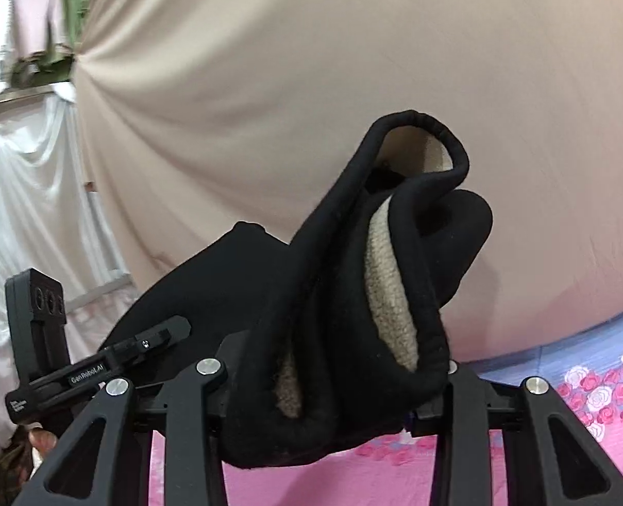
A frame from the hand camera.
Which one is more distant from the lens: pixel <538, 308> or pixel <190, 237>? pixel <190, 237>
Pixel <168, 159> or pixel <552, 214>: which one is farther away from the camera? pixel <168, 159>
I'm checking: pixel <150, 118> further than 80 cm from the camera? (yes/no) no
Work out how far pixel <552, 214> is from pixel <291, 124>. roughly 27.3 cm
Could you check if pixel <291, 124> is closer to the camera than 20 cm? (yes/no) no
For the log: distance between pixel <190, 237> and pixel <538, 308>? roughly 56.5 cm
